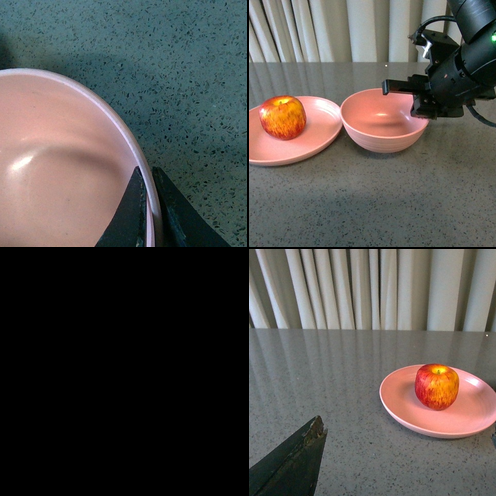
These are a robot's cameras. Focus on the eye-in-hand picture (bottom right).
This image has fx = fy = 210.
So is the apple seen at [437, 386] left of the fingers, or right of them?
Right
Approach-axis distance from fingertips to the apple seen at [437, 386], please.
178 millimetres
